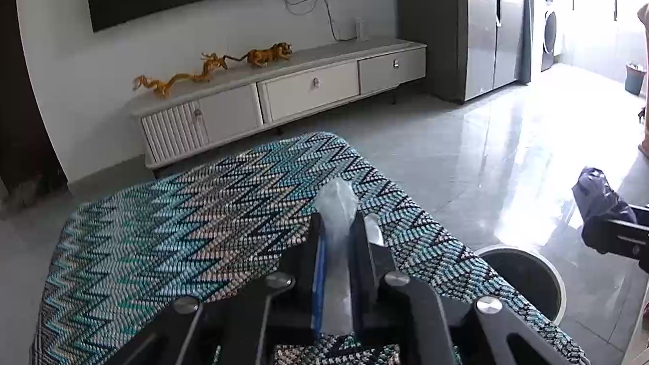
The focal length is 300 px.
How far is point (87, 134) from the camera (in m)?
1.205
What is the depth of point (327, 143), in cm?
57.3
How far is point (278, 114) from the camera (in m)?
1.531
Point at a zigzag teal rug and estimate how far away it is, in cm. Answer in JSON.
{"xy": [204, 231], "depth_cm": 38.3}
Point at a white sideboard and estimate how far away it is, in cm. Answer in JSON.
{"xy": [244, 100], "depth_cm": 139.5}
